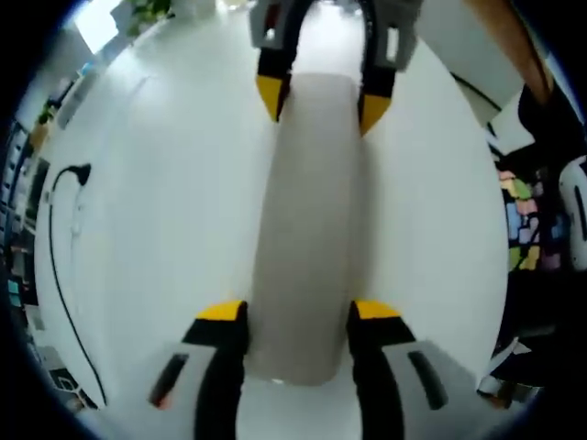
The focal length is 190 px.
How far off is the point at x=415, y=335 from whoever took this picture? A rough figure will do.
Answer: 111 mm.
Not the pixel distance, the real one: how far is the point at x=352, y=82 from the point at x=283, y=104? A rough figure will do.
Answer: 65 mm.
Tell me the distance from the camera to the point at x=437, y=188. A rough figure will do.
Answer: 140 mm.
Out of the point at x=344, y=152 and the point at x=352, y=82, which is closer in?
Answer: The point at x=344, y=152.
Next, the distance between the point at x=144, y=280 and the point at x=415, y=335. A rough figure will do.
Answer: 234 mm.
